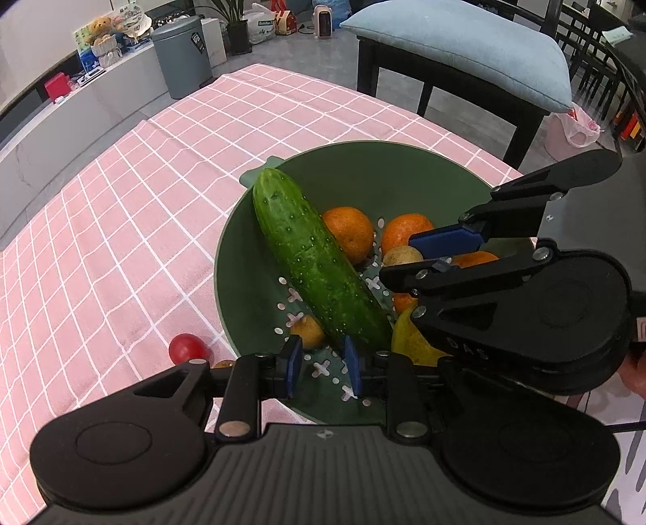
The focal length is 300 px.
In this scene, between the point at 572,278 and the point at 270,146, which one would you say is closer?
the point at 572,278

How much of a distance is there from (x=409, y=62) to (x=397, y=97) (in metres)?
0.745

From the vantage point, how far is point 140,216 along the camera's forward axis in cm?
28.3

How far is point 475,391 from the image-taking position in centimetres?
7.5

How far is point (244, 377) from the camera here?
3.36 inches

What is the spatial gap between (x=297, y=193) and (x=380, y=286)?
106 mm

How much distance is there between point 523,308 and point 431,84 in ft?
1.884

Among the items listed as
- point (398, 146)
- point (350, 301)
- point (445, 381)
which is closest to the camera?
point (445, 381)

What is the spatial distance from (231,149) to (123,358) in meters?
0.260

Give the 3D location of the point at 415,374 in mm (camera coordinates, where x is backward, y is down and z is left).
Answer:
(-92, 34, -29)

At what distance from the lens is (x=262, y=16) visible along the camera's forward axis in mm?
1410

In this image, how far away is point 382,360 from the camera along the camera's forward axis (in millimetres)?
107

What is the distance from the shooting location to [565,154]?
87.3 cm

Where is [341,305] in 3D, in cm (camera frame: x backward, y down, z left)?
(-17.2, 2.1, -0.9)

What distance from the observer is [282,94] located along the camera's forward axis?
39.3 cm

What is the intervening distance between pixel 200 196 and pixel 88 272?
15.3 centimetres

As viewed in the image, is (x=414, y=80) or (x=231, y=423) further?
(x=414, y=80)

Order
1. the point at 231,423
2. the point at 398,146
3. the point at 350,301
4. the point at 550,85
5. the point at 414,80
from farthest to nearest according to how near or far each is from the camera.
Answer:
the point at 414,80 > the point at 550,85 > the point at 398,146 > the point at 350,301 > the point at 231,423

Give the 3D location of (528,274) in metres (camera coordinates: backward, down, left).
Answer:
(-0.092, 0.002, -0.074)

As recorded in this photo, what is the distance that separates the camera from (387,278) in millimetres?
174

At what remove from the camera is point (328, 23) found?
4.839 ft

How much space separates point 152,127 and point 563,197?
505 mm

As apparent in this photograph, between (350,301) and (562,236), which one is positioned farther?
(350,301)
